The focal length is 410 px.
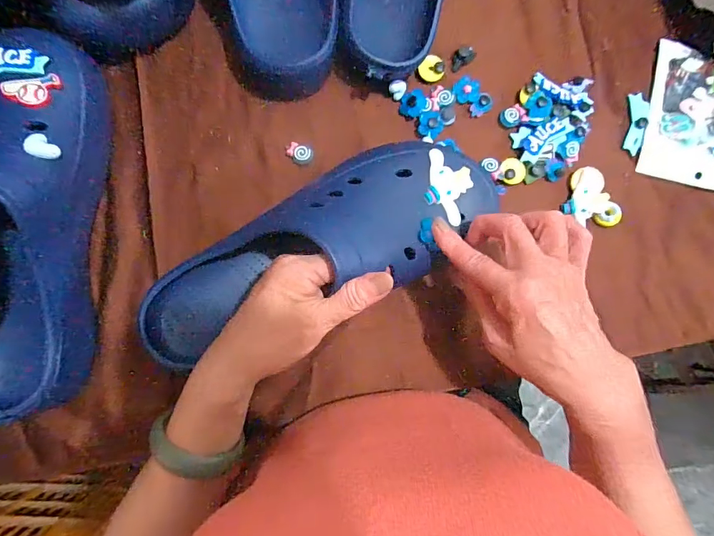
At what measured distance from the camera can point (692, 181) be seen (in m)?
0.40

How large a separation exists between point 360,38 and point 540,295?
26.1cm

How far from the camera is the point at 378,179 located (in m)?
0.32

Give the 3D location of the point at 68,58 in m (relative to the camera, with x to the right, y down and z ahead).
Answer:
(-0.219, -0.159, 0.312)

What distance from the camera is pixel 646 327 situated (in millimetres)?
392

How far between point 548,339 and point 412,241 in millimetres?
113

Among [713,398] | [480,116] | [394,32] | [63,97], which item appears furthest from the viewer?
[713,398]

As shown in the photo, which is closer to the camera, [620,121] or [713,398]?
[620,121]

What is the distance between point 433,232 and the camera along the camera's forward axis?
299mm

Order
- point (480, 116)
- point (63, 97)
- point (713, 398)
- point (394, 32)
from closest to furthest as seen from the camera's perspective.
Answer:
point (63, 97), point (394, 32), point (480, 116), point (713, 398)

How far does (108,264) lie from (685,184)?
54.3 centimetres

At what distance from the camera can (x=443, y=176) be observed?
1.035 feet

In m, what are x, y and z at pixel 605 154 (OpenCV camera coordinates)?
(0.248, -0.114, 0.402)

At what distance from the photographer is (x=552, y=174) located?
1.267ft

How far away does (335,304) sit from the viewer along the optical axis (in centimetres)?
25.5

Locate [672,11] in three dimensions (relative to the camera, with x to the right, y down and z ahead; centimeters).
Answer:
(33.1, -26.8, 42.0)

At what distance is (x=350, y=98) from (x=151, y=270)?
0.775ft

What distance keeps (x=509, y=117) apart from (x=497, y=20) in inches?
4.08

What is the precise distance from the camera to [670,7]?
1.378ft

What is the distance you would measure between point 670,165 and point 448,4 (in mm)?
270

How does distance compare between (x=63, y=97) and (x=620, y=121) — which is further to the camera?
(x=620, y=121)

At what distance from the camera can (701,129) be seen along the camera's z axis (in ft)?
1.29

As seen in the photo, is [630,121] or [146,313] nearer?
[146,313]
